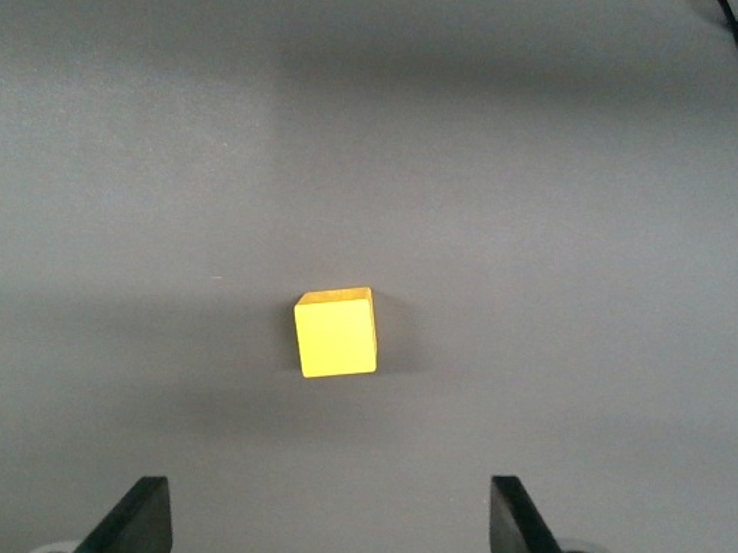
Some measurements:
**I'd like the distance from the camera to the spot at pixel (689,181).**
392mm

**How far does the camera sit from the spot at pixel (625,381)?**
411mm

**Locate the block with one point.**
(336,333)

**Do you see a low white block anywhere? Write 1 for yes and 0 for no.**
0

